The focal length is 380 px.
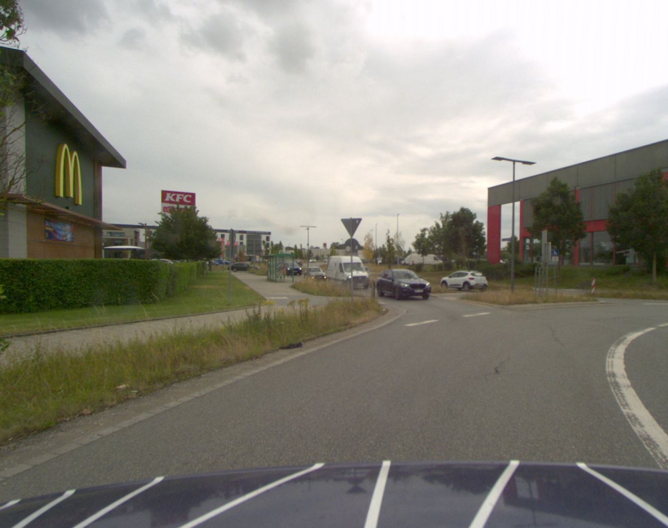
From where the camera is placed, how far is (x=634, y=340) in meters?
7.53

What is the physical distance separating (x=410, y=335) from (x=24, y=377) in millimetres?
6837

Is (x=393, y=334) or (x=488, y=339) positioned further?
(x=393, y=334)

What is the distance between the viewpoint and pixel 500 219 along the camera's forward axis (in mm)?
47944

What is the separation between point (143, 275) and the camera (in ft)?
50.7

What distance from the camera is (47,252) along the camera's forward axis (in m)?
20.9

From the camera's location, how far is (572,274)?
103ft

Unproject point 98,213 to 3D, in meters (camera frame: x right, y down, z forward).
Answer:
(-15.95, -3.46, 29.05)

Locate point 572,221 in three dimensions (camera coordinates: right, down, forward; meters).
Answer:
(19.98, -3.55, 29.07)

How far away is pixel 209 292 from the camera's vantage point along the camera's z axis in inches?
905

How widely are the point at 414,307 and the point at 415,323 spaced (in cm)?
529

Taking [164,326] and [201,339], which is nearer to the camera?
[201,339]

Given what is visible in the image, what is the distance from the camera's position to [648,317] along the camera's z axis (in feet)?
36.9

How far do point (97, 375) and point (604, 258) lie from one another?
144 feet

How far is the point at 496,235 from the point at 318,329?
4546cm

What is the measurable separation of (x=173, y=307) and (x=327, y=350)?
33.4 feet

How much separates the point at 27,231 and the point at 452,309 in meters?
18.9

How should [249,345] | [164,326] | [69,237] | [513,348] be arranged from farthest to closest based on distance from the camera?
1. [69,237]
2. [164,326]
3. [249,345]
4. [513,348]

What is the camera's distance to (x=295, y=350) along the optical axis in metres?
7.61

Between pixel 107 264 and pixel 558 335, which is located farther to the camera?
pixel 107 264

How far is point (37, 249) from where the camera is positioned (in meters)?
19.9

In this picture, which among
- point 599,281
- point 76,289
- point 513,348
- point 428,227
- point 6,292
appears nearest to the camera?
point 513,348

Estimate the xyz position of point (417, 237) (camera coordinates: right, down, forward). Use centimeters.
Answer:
(1240, -381, 5319)
